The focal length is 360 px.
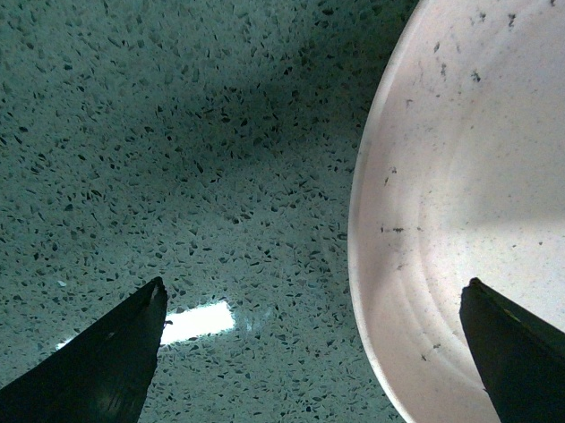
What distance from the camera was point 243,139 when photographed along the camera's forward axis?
0.119 meters

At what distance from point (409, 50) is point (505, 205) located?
69mm

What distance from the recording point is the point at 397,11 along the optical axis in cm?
11.2

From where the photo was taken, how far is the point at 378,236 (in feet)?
0.379

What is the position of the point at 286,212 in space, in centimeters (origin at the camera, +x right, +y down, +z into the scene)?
(0.1, 0.0, 12.5)

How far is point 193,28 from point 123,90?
0.030m

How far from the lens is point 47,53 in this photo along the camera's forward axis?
0.364 feet

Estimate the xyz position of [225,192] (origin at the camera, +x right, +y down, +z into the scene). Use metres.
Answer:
(-0.020, -0.006, 0.123)

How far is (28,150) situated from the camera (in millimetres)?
117

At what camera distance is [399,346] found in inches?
4.76

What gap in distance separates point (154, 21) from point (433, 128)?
0.094 meters

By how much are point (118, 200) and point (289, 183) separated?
0.194 feet

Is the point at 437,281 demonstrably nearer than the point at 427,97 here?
No

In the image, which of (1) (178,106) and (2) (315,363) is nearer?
(1) (178,106)

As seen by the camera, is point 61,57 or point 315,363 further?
point 315,363

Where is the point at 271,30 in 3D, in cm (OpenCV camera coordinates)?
(-0.3, -5.6, 11.2)

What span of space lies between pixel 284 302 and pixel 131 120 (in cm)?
8.3

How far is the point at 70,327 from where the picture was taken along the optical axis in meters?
0.133

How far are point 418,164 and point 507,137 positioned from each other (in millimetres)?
32

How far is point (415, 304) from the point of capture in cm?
12.9

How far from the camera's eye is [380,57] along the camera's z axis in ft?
0.376
